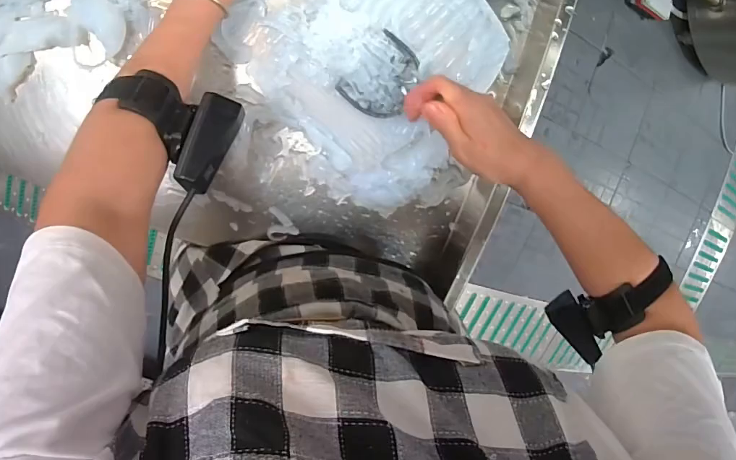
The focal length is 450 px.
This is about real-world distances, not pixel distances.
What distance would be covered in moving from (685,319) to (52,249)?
16.88 inches

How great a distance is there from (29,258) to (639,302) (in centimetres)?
41.6

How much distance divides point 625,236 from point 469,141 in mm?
154

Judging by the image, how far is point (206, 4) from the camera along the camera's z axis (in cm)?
30.8

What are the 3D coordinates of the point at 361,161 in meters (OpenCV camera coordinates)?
(-0.006, -0.069, 0.445)

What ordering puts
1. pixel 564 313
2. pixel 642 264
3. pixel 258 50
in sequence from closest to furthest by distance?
pixel 642 264 → pixel 564 313 → pixel 258 50

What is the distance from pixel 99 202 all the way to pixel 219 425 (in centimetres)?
15.0

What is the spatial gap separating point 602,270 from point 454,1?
11.60 inches

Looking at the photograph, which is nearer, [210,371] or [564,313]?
[210,371]

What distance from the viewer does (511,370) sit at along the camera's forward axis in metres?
0.231

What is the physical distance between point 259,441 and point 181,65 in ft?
0.839

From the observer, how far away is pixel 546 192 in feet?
1.114

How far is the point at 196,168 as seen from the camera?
0.285 m

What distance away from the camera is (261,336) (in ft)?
0.734

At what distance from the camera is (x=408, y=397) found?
8.08 inches

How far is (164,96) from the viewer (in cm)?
27.0

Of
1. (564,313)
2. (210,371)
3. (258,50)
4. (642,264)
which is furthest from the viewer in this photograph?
(258,50)

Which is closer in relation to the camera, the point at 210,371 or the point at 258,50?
the point at 210,371

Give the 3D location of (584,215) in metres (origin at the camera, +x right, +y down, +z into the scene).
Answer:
(0.173, -0.007, 0.327)

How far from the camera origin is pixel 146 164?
0.867 ft

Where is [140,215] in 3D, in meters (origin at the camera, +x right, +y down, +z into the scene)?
(-0.145, -0.005, 0.259)

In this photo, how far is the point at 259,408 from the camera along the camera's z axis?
175 millimetres
